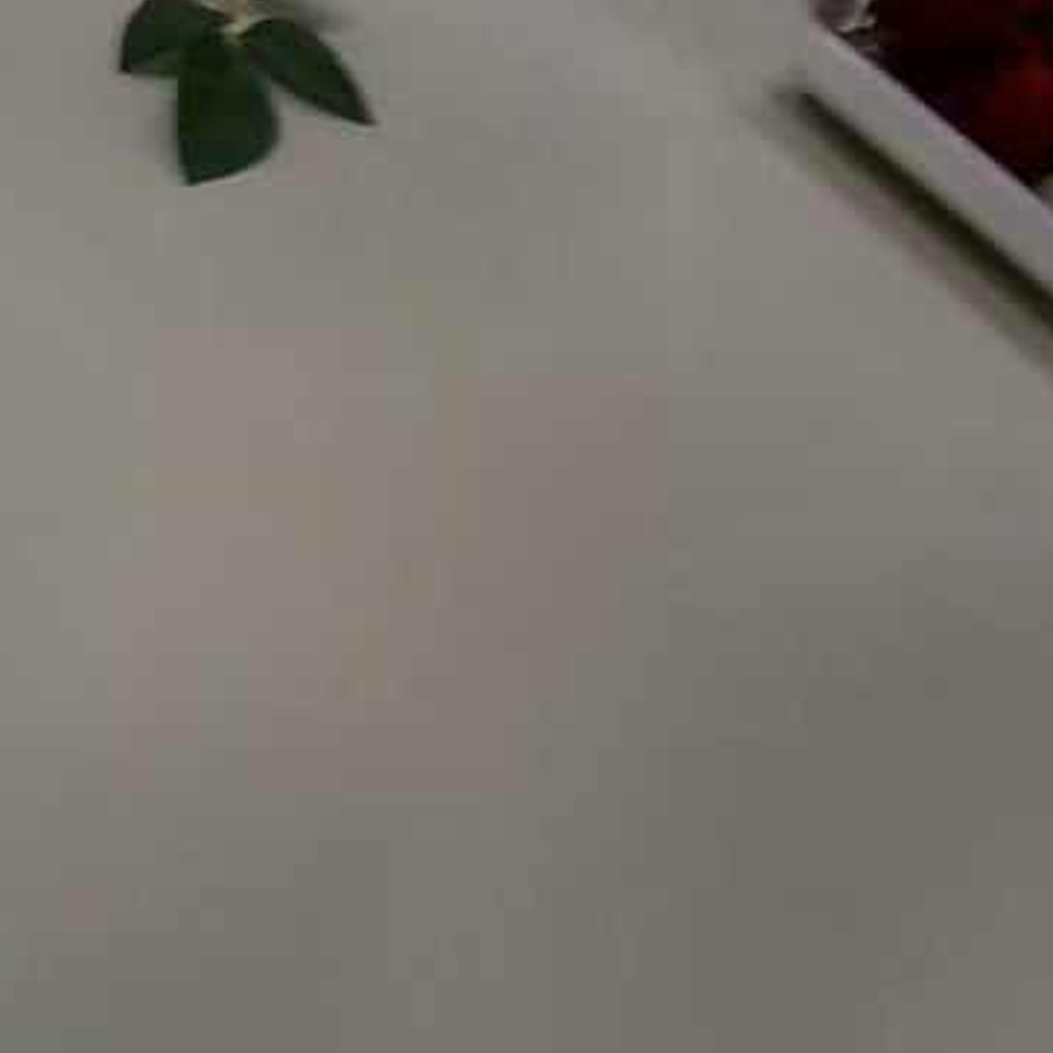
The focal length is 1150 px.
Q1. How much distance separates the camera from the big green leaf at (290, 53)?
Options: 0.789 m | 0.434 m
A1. 0.434 m

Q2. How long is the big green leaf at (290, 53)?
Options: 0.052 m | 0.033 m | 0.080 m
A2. 0.052 m

